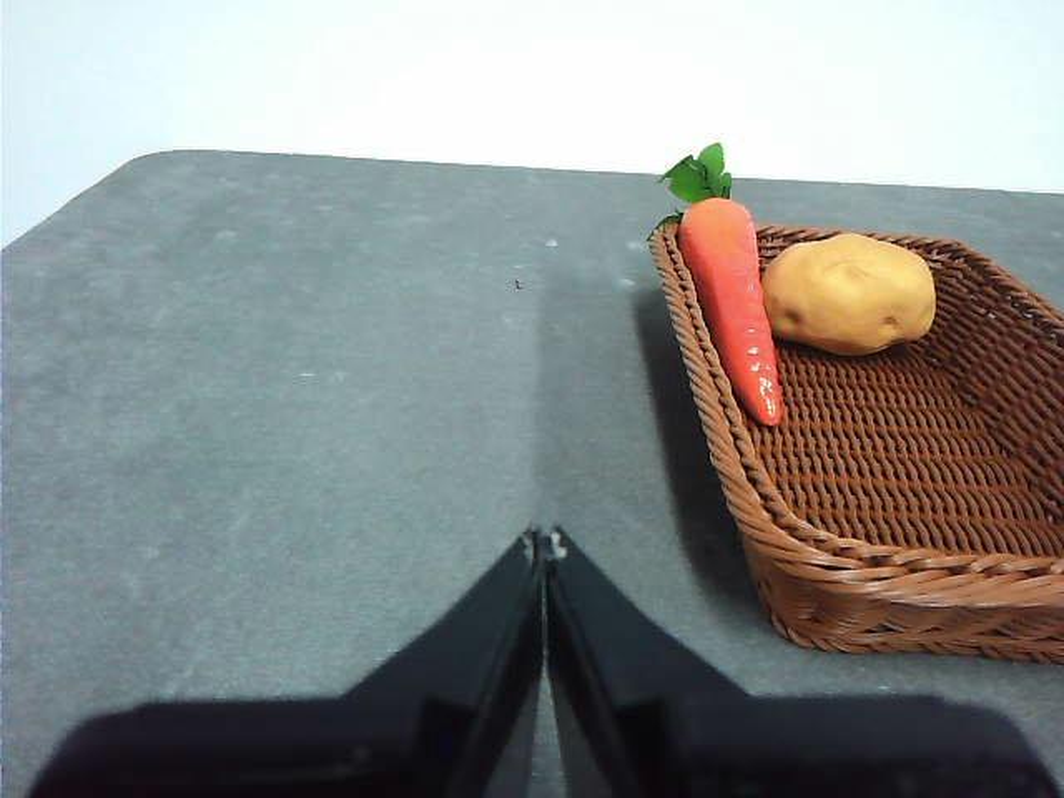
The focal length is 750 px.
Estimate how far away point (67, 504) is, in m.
0.29
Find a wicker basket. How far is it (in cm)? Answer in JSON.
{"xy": [900, 506], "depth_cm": 31.5}
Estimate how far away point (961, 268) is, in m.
0.43
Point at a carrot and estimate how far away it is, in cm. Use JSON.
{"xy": [719, 236], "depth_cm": 39.7}
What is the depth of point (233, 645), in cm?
24.6
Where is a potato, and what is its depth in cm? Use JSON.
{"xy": [843, 295], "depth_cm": 38.3}
